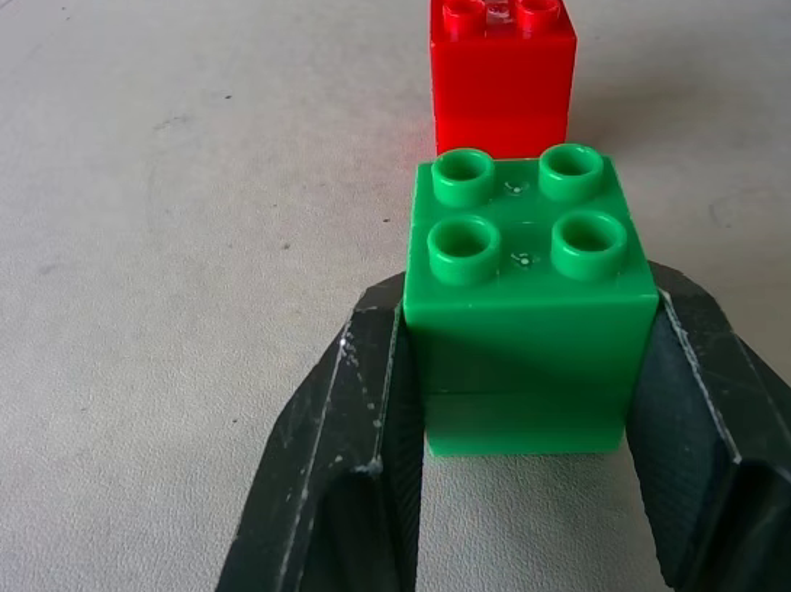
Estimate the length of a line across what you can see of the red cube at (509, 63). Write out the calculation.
Actual size ≈ 3.3 cm
Edges: (431, 63), (574, 63)
Size in the image = 574 - 431 = 143 px
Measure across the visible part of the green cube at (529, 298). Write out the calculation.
Actual size ≈ 3.3 cm
Edges: (403, 302), (656, 295)
Size in the image = √((656 - 403)² + (302 - 295)²) = 253 px
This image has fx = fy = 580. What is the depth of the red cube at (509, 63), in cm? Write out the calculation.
Distance = focal length × actual size / size in the image = 580 × 3.3 / 143 = 13.4 cm
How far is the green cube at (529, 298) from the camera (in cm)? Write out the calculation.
Distance = focal length × actual size / size in the image = 580 × 3.3 / 253 = 7.6 cm
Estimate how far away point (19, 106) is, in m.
0.193
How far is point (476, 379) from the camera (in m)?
0.084
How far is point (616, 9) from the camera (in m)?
0.221
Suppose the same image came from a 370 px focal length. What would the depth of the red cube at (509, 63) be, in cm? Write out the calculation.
Distance = focal length × actual size / size in the image = 370 × 3.3 / 143 = 8.5 cm
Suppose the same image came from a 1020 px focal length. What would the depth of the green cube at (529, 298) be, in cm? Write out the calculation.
Distance = focal length × actual size / size in the image = 1020 × 3.3 / 253 = 13.3 cm
